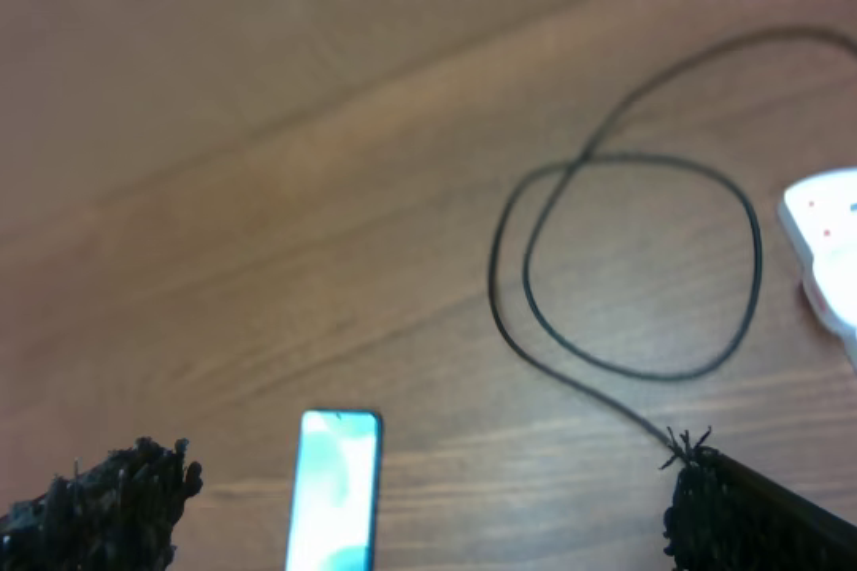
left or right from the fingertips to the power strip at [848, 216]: Right.
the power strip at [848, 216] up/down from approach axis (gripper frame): 1 in down.
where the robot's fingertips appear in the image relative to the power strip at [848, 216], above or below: Below.
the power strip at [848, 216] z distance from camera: 13 in.
